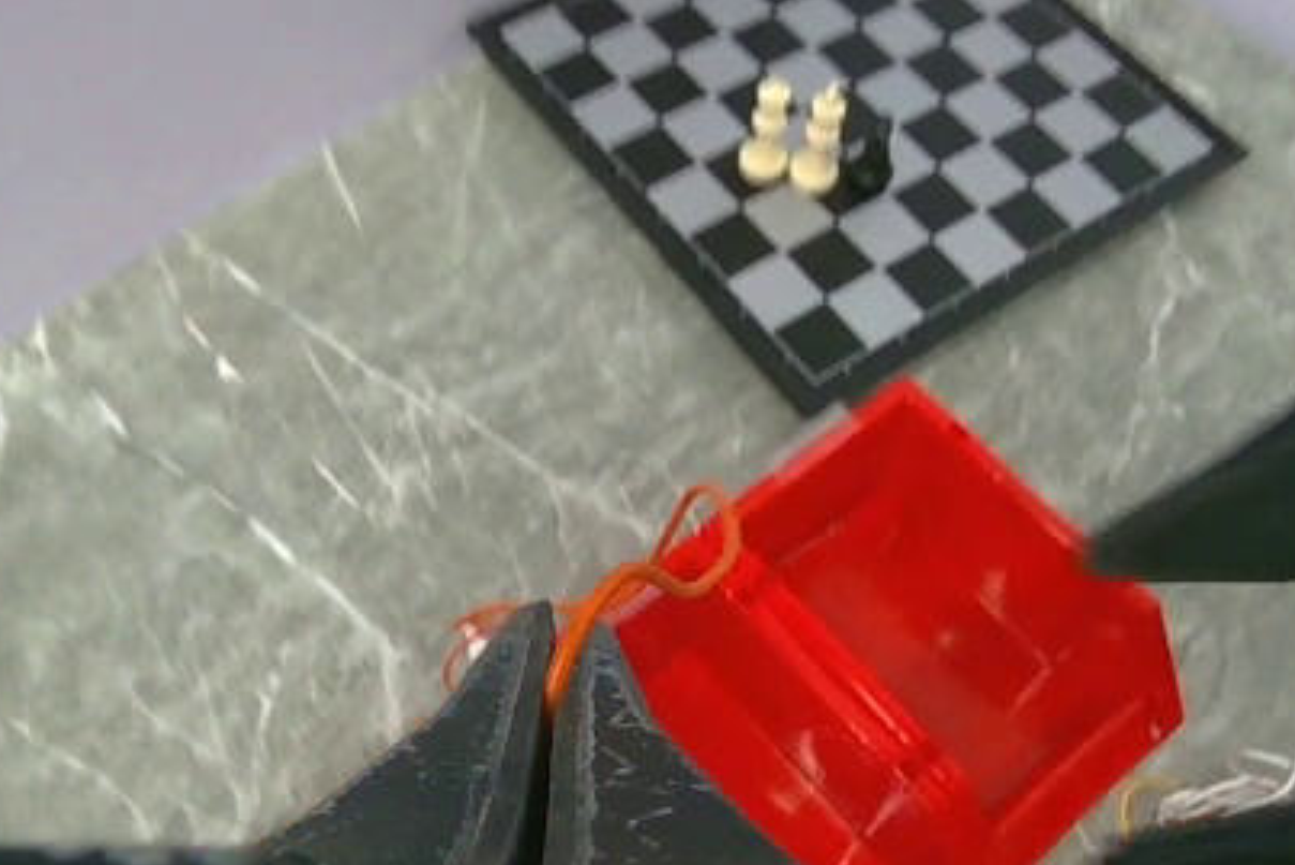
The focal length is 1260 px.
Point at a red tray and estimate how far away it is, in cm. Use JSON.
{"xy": [901, 647], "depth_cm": 56.3}
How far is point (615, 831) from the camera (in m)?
0.084
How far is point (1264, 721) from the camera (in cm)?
55.3
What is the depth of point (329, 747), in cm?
53.4
